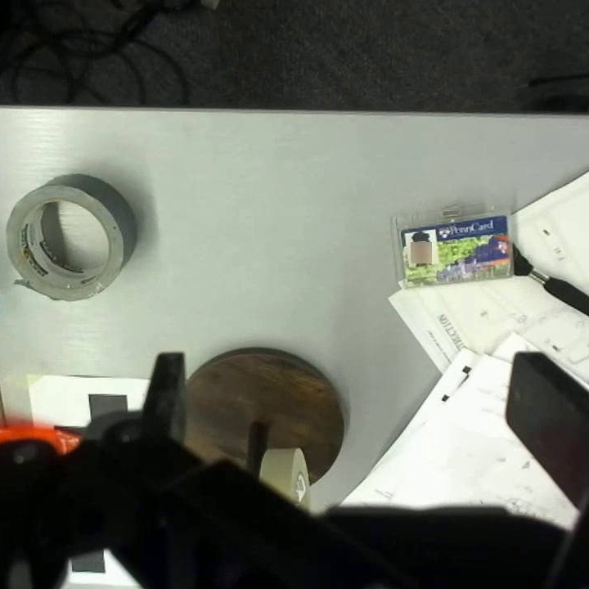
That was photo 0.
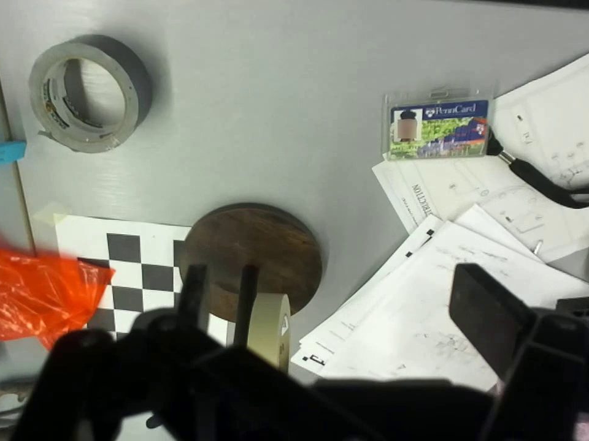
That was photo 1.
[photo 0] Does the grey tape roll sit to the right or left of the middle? left
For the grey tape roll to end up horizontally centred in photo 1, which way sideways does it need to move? right
